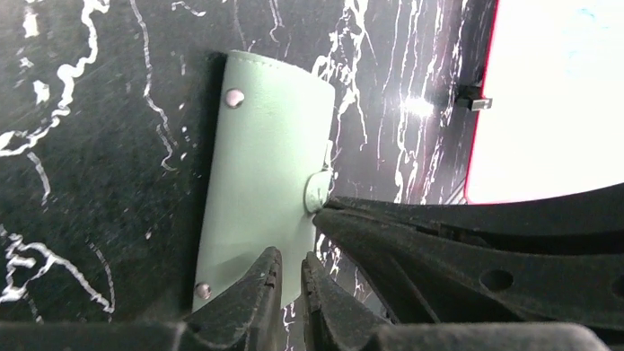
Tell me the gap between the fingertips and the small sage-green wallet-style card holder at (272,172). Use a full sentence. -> The distance from the fingertips to the small sage-green wallet-style card holder is 1.3 in.
